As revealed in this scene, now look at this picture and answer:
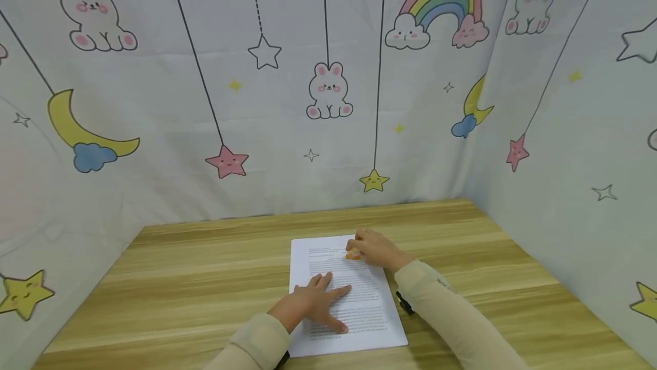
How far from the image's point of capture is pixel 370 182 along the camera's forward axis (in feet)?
2.487

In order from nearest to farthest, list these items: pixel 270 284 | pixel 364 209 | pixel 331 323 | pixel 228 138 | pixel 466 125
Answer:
pixel 331 323
pixel 270 284
pixel 228 138
pixel 466 125
pixel 364 209

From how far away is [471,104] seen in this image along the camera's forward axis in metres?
0.653

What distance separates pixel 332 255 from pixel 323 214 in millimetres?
190

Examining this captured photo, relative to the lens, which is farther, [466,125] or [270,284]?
[466,125]

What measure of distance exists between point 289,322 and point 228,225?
0.458 m

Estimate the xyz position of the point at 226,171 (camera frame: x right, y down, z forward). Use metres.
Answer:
(-0.284, -0.039, 0.670)

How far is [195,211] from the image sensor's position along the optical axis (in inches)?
28.81

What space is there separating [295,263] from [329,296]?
0.503 feet

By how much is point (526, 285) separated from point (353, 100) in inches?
23.53

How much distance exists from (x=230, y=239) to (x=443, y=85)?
711 mm

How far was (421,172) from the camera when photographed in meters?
0.759

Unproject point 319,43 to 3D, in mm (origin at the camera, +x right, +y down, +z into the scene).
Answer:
(-29, -338, 542)

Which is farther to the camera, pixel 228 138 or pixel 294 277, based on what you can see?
pixel 228 138

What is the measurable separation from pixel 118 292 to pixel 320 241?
1.495ft

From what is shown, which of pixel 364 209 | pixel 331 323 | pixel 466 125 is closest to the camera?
pixel 331 323

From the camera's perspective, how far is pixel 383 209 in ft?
2.609

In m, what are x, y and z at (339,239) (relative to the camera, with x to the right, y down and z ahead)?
(0.017, 0.163, 0.671)

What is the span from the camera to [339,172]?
28.54 inches

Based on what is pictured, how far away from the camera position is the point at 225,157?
65.1 cm

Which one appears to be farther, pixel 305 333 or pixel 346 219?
pixel 346 219

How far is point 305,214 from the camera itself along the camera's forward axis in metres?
0.781

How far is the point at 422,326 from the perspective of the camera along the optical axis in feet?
1.525
